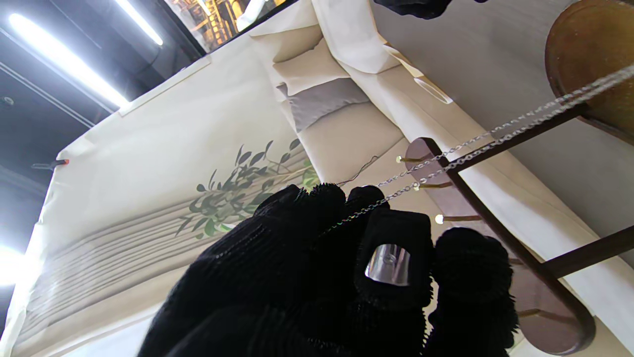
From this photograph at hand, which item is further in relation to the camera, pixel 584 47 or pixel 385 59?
pixel 385 59

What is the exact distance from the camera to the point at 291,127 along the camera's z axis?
72.3 cm

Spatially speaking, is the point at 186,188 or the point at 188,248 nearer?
the point at 188,248

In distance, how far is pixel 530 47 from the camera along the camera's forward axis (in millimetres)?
324

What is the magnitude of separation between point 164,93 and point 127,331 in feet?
2.498

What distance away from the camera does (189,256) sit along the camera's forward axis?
1.771 ft

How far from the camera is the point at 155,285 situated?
0.514 metres

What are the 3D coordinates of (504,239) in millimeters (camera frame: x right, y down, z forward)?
(158, 40, 218)

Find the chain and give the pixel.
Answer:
[477, 139]

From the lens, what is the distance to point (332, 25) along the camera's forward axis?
0.855 metres

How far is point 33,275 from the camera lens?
2.148 ft

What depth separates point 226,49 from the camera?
3.019 ft

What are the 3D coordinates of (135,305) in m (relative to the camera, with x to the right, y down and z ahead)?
(-0.324, 0.214, 0.498)

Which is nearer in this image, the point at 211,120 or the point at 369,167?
the point at 369,167

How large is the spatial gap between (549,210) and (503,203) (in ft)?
0.187

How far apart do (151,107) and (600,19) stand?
106.9cm

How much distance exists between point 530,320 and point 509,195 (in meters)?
0.291

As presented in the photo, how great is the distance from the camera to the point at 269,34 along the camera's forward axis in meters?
0.870
